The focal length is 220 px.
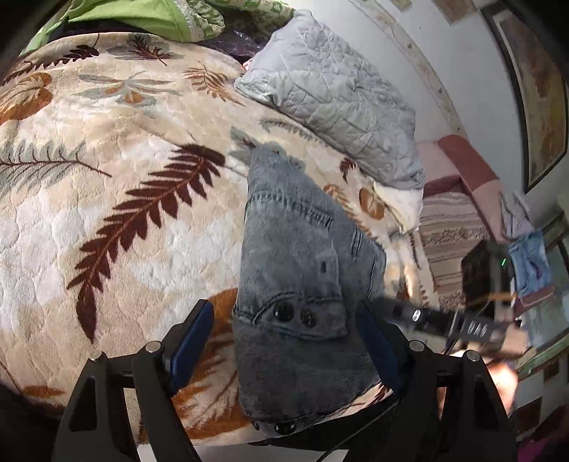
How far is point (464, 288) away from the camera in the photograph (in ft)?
0.63

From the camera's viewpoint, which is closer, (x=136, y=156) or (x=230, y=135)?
(x=136, y=156)

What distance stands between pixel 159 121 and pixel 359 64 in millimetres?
602

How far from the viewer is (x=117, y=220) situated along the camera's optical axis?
0.414ft

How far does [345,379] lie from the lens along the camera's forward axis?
0.13 meters

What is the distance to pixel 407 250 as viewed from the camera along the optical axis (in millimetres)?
555

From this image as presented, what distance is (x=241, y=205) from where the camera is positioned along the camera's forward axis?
0.22 metres

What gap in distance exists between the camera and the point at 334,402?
119 mm

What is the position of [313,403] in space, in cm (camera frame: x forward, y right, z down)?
(11.1, 1.9, 10.0)

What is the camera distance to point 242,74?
1.413ft

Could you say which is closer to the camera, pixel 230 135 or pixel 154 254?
pixel 154 254

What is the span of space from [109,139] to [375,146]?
0.59 metres

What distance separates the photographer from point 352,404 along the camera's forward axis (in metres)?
0.21

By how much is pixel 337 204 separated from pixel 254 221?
0.11 metres

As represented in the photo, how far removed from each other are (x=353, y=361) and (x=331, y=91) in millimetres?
540

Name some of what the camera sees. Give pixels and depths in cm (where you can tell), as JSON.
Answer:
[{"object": "plush cream blanket", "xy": [117, 170], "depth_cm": 13.9}, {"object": "grey quilted pillow", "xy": [334, 92], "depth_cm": 42.5}, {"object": "green cloth", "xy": [149, 17]}]

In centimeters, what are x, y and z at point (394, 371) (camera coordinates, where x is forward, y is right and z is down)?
(6.4, 4.2, 4.8)

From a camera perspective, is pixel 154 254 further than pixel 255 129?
No
